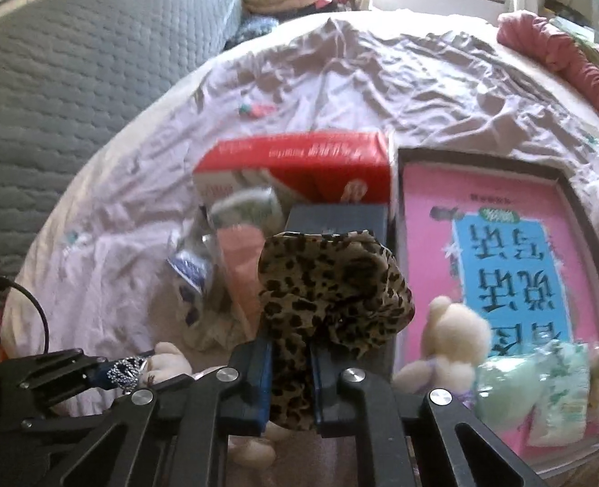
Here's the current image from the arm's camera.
**Depth to the pink packet, please. Give it in centimetres. Answer in a sentence.**
I'd estimate 19.0 cm.

**Tell me: the surface at (x=227, y=125) or the surface at (x=373, y=220), which is nearer the camera? Answer in a sentence.**
The surface at (x=373, y=220) is in front.

**Find the dark blue box and give the pixel.**
(x=337, y=219)

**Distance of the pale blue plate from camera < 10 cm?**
I don't see the pale blue plate anywhere in the frame.

**Depth estimate for the leopard-print scrunchie, please. Give it in centimetres. Tell me briefly.**
Roughly 10.3 cm from the viewpoint.

